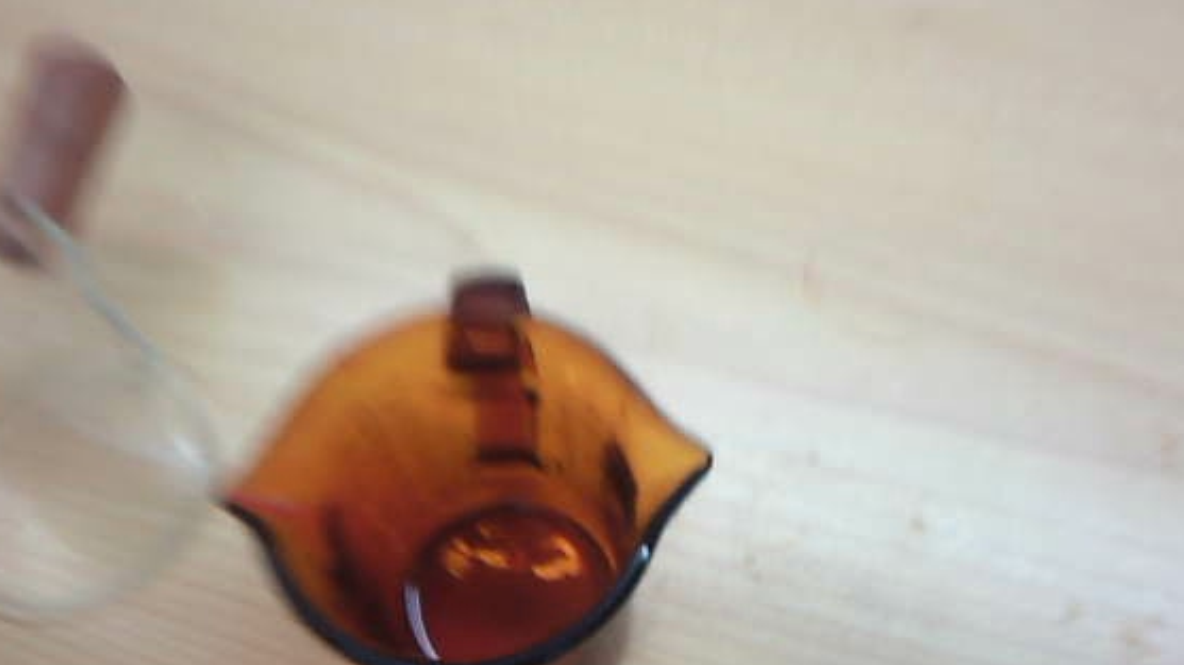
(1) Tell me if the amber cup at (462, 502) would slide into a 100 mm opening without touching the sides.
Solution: Yes
